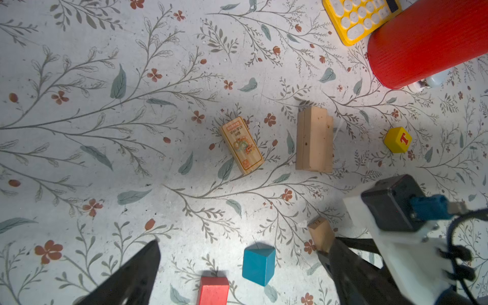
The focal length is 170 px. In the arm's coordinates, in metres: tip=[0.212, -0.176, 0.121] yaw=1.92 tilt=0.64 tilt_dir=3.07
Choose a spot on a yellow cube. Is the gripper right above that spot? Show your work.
Yellow cube: pixel (397, 139)
Going straight down, the gripper lands at: (214, 210)
Gap right in the image ≈ 0.283 m
Gap up in the image ≈ 0.091 m
Image right, in the arm's axes = (cos(yaw), sin(yaw)) = (cos(1.92), sin(1.92)) = (-0.342, 0.940)
Image up, in the arm's axes = (-sin(yaw), cos(yaw)) = (-0.940, -0.342)
Move = gap right * image right + gap up * image up = 0.283 * (-0.342, 0.940) + 0.091 * (-0.940, -0.342) = (-0.182, 0.235) m
New position = tip + move = (0.212, -0.176) + (-0.182, 0.235) = (0.030, 0.059) m
Distance to move = sqrt((-0.182)^2 + 0.235^2) = 0.297 m
Lined up (within 0.02 m)? 0.297 >= 0.02, so no
